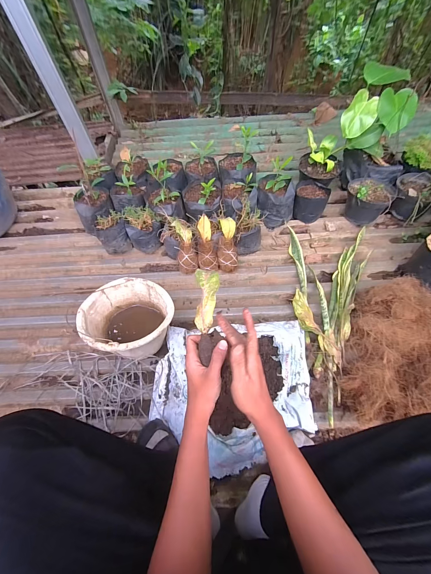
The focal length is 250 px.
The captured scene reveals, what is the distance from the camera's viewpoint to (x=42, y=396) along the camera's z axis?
73.3 cm

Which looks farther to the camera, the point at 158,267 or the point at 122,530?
the point at 158,267

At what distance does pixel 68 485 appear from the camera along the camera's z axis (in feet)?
1.066

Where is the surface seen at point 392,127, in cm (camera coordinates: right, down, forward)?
(59.8, -54.1, 84.4)

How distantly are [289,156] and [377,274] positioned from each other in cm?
75.3

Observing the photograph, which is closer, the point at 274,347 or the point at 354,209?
the point at 274,347

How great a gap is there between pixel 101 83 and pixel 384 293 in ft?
5.617

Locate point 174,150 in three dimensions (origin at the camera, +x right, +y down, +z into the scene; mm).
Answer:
(-221, -738, 1348)

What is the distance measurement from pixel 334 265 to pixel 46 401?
41.02 inches

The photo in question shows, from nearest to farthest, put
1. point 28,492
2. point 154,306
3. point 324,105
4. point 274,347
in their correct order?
point 28,492 < point 274,347 < point 154,306 < point 324,105

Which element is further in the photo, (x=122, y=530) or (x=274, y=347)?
(x=274, y=347)

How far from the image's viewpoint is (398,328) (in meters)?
0.653

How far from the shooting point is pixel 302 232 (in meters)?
1.051

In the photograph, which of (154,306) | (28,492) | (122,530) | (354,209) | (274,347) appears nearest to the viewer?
(28,492)

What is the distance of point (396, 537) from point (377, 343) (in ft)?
1.410

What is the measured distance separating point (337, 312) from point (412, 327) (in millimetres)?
195

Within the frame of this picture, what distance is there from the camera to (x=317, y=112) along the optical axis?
4.761ft

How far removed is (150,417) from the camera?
68.9 cm

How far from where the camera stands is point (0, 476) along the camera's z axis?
0.299m

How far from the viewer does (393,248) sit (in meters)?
0.967

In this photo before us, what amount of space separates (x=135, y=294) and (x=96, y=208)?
0.452m

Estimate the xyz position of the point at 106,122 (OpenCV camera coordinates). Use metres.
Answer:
(-0.660, -1.000, 1.514)

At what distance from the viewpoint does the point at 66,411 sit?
725 millimetres
